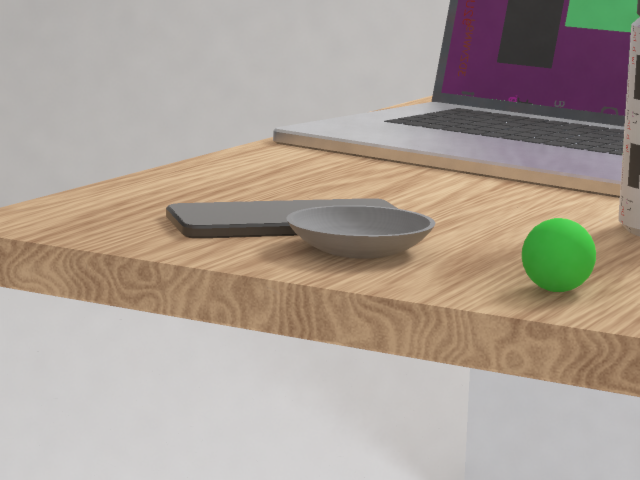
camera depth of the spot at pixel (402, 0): 4.00 m
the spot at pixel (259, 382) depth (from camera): 3.09 m
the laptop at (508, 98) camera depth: 1.52 m
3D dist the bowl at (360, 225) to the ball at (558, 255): 0.17 m
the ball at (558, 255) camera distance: 0.92 m
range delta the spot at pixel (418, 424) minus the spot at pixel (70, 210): 1.78 m
